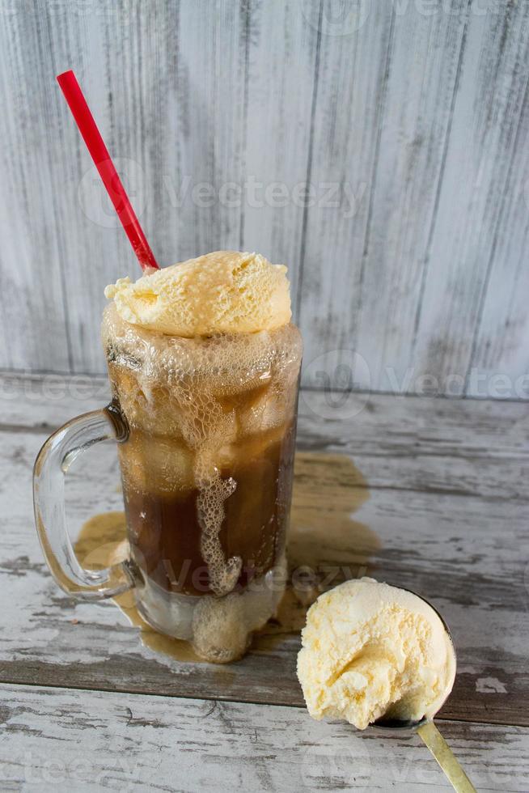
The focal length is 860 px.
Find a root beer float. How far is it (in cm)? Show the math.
Pixel: (205, 442)
Edges: (202, 257), (212, 659)
Size in pixels = √((212 - 202)² + (659 - 257)²) = 402 px
True size ≈ 18.0 cm
Depth = focal length · true size / size in pixels = 860 · 18.0 / 402 = 38.5 cm
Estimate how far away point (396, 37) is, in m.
0.559
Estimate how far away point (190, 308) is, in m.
0.359
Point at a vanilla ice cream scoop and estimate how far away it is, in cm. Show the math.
Pixel: (208, 296)
Edges: (106, 296), (289, 291)
Size in pixels = √((289 - 106)² + (296 - 291)²) = 183 px
True size ≈ 7.8 cm
Depth = focal length · true size / size in pixels = 860 · 7.8 / 183 = 36.7 cm
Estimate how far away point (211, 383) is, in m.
0.363
